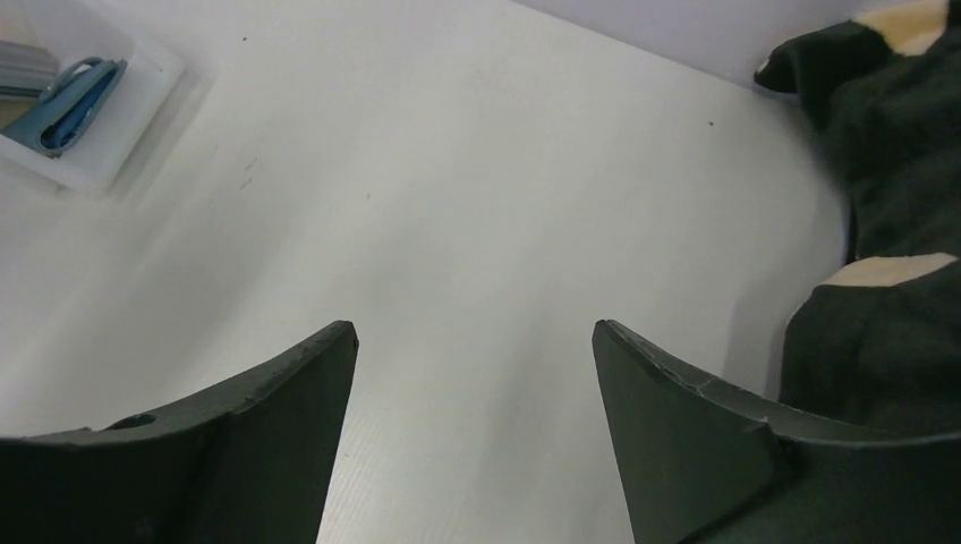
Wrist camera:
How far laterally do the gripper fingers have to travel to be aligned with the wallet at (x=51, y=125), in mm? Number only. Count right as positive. -264
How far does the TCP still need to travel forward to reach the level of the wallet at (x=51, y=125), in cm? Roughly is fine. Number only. 18
